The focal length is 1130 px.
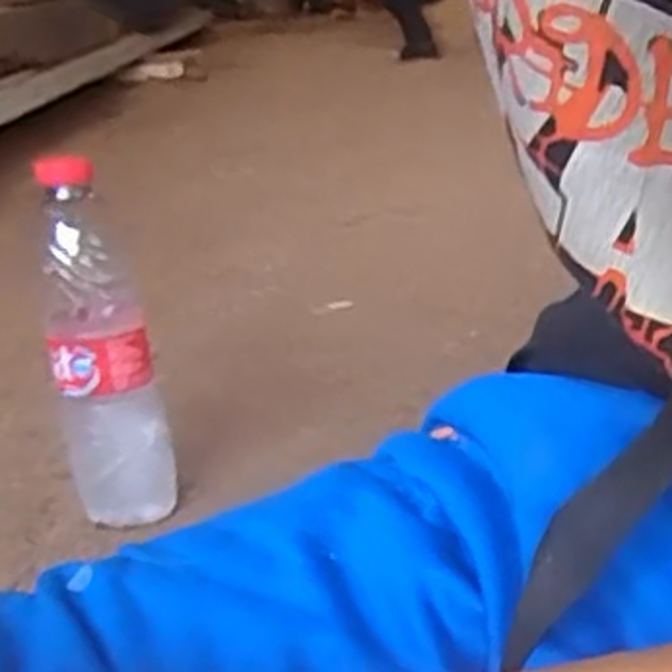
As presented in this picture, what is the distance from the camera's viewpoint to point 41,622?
0.36 meters

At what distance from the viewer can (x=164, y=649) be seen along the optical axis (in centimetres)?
34.5

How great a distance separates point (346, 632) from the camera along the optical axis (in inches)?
13.65

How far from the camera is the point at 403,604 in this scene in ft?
1.15

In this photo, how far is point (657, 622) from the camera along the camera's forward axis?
29.6 centimetres

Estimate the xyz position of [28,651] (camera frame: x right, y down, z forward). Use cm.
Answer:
(-9.2, 9.6, 34.8)

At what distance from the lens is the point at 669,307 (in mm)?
256

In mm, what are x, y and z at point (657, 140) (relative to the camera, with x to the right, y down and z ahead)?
(69, -42, 245)

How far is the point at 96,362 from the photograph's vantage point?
28.70 inches

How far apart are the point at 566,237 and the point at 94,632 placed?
19.3 centimetres

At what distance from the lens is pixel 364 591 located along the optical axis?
0.36 m

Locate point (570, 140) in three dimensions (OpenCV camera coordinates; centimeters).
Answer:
(5.2, -4.2, 25.1)

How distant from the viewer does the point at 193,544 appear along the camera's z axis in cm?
38.5
